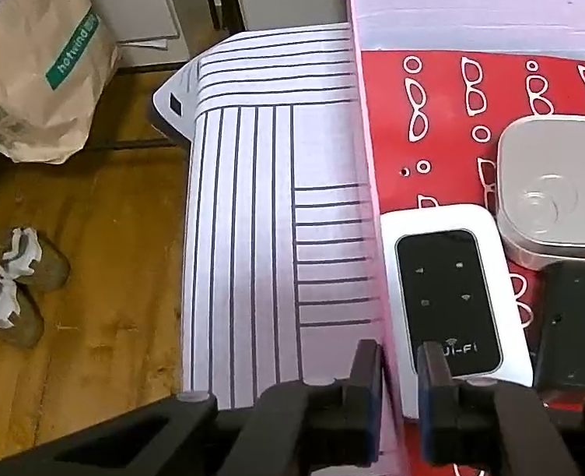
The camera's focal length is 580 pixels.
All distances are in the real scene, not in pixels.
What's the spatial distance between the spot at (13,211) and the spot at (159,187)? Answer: 0.378 m
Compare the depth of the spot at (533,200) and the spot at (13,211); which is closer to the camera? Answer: The spot at (533,200)
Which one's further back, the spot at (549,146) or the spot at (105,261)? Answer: The spot at (105,261)
